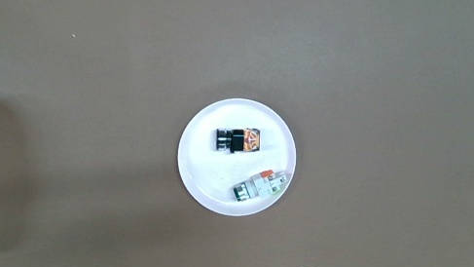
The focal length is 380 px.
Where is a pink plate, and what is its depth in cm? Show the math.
Pixel: (211, 169)
Edge pixels: (177, 157), (295, 157)
Apparent size = 295 − 177 = 118 px
Real size ≈ 18.7 cm
Depth = focal length × real size ÷ apparent size = 380 × 18.7 ÷ 118 = 60.2 cm
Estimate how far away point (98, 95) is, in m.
0.60
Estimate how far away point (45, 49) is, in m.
0.60
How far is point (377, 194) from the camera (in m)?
0.61
